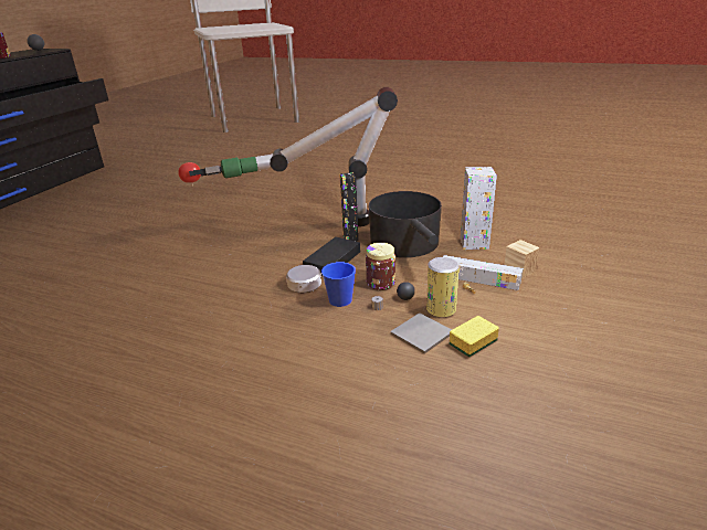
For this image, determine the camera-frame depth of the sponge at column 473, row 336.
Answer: 1.02 m.
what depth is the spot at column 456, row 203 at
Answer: 1.69 m.
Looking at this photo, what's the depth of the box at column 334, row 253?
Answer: 1.36 m.
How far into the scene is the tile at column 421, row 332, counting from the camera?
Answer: 1.08 m.
